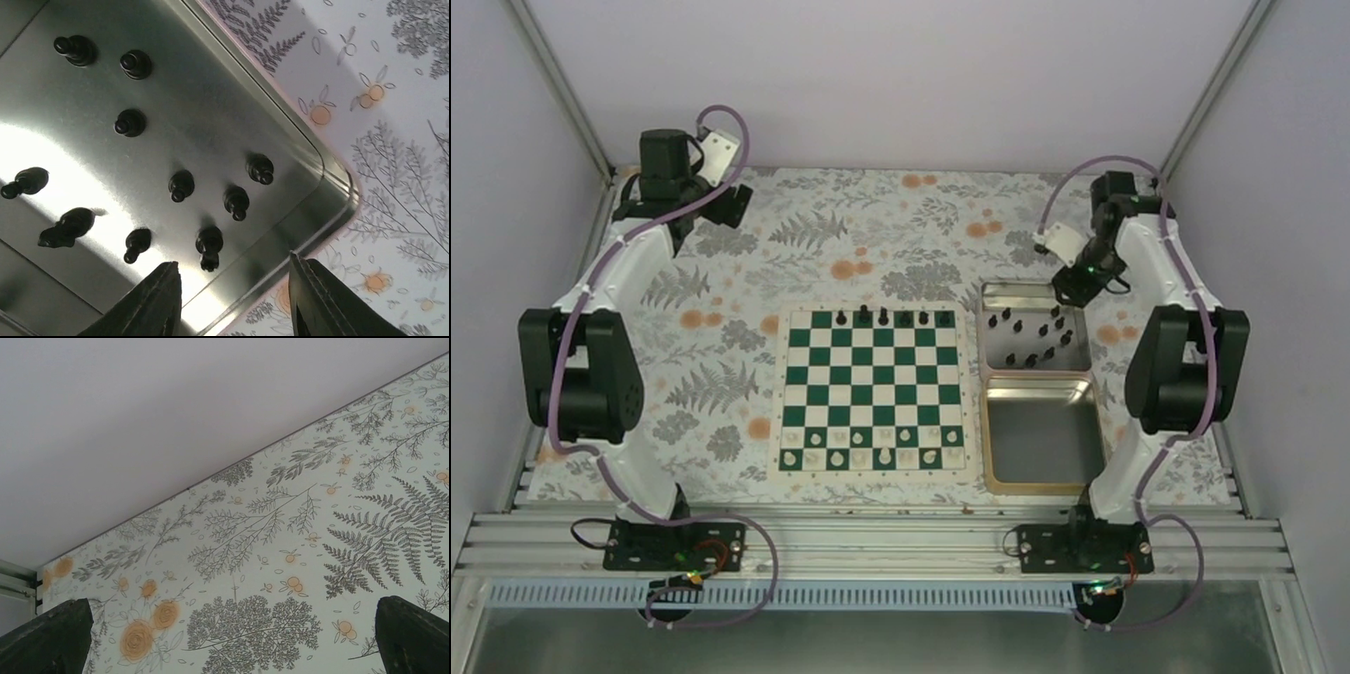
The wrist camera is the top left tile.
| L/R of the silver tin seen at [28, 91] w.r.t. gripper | left |
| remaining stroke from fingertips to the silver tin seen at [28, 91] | 9.5 cm |
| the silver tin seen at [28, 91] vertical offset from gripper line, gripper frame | 4.0 cm up |
